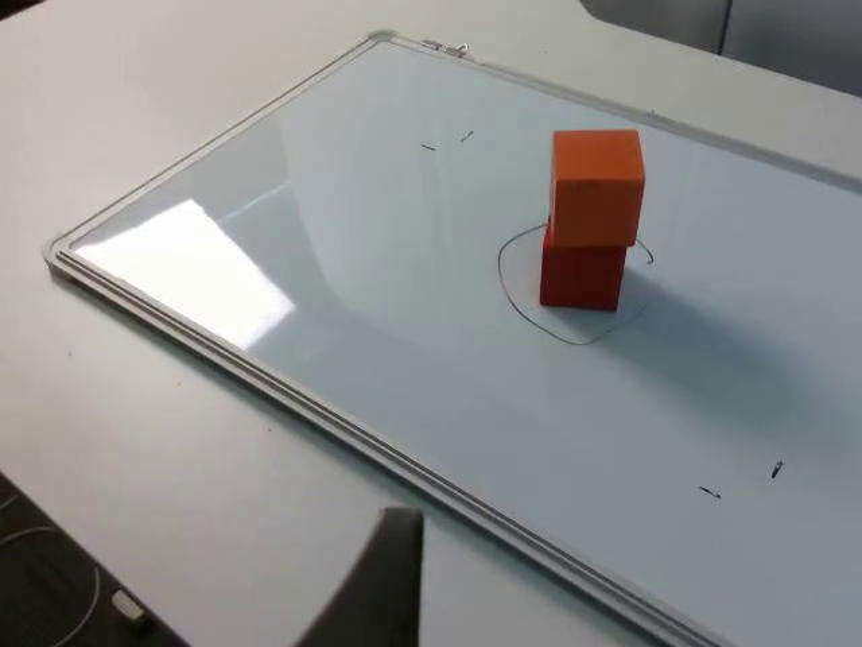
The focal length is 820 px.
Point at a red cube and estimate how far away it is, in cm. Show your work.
Pixel: (583, 271)
Edges: (542, 265), (622, 273)
Size in pixels = sqrt((622 - 542)^2 + (273 - 265)^2) = 80 px
Physical size: about 4.9 cm
Distance = focal length * physical size / size in pixels = 820 * 4.9 / 80 = 50.2 cm
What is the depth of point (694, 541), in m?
0.420
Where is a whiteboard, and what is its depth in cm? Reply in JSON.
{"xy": [338, 297], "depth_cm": 55.3}
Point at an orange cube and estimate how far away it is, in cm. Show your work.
Pixel: (597, 186)
Edges: (598, 131), (598, 247)
Size in pixels = 247 - 131 = 116 px
Physical size: about 6.8 cm
Distance = focal length * physical size / size in pixels = 820 * 6.8 / 116 = 48.1 cm
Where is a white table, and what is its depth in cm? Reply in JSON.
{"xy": [136, 445], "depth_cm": 48.6}
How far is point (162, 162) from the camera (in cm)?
68.2
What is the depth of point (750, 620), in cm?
39.1
